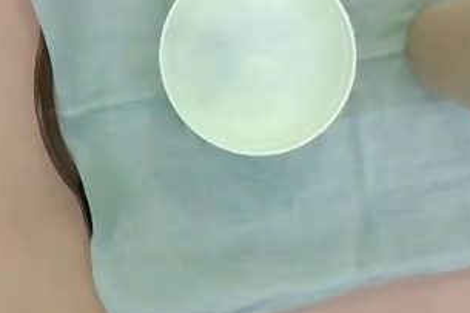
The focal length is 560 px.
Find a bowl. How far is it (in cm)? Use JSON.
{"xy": [256, 40], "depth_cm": 34.5}
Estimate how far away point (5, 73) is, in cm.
36.7
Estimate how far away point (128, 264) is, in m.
0.388
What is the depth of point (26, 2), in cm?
35.5
